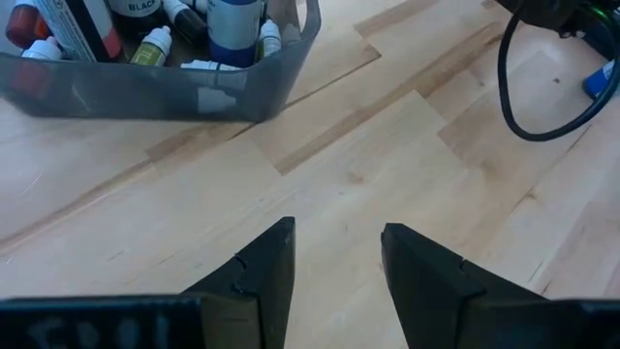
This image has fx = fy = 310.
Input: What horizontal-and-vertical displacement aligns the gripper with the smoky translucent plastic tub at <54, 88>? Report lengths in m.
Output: left 0.155, up 0.043
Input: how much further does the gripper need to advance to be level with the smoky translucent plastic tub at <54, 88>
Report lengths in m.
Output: 0.083
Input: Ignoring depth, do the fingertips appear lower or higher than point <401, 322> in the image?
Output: higher
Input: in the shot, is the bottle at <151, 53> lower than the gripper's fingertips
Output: no
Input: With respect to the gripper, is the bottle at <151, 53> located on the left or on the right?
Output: left
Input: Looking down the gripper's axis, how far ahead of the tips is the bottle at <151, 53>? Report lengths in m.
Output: 0.129
